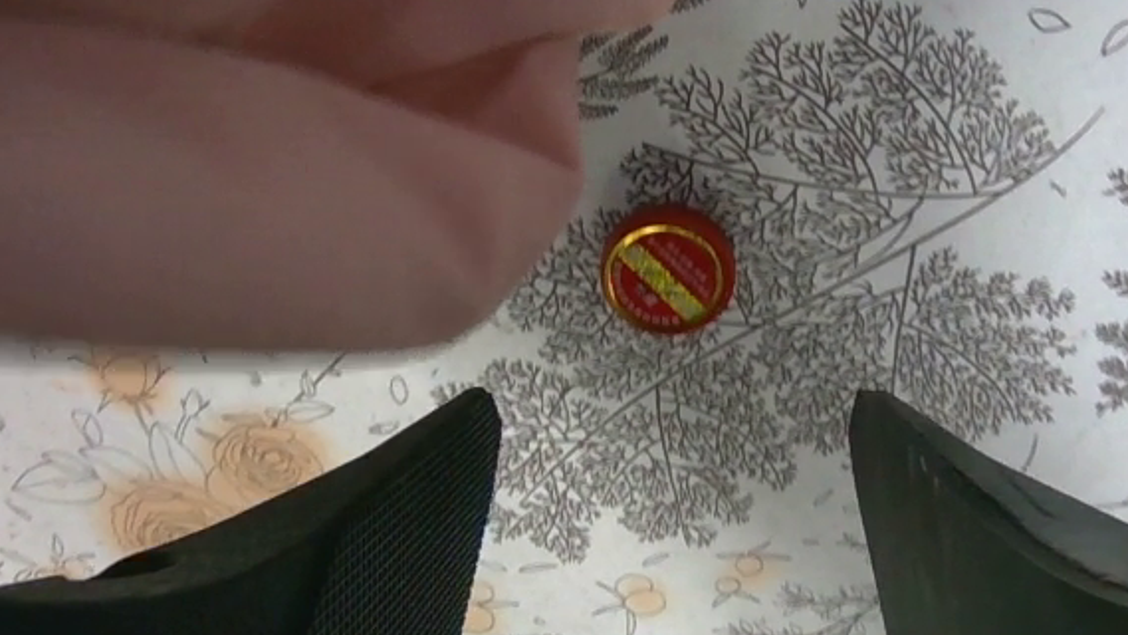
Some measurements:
Query: need width of the red round tin
[inches] Digits only.
Result: 1.0
Query: depth of the red round tin
[inches] Digits only.
Result: 6.4
